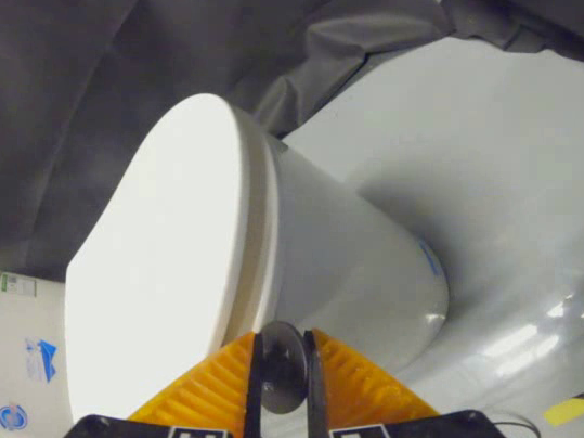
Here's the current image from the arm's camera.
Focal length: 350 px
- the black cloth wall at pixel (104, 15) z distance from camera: 614 millimetres.
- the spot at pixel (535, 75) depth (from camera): 462 millimetres.
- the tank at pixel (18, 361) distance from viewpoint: 355 millimetres.
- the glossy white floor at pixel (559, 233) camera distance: 392 millimetres.
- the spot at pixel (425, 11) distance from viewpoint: 583 millimetres.
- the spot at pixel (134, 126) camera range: 876 millimetres.
